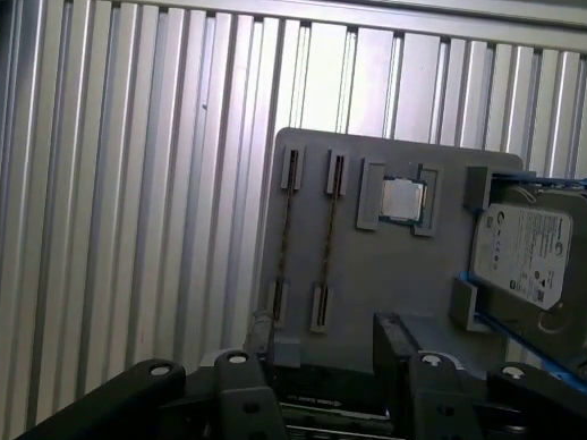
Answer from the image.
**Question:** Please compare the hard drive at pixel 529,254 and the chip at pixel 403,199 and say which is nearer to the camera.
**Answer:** The hard drive, it seems.

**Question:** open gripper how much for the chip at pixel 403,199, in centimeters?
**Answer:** I'd put it at 3.2 centimeters.

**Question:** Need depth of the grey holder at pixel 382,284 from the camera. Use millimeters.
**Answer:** Depth: 371 millimeters.

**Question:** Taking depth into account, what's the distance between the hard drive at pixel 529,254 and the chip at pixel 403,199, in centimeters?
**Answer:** 10.3 centimeters

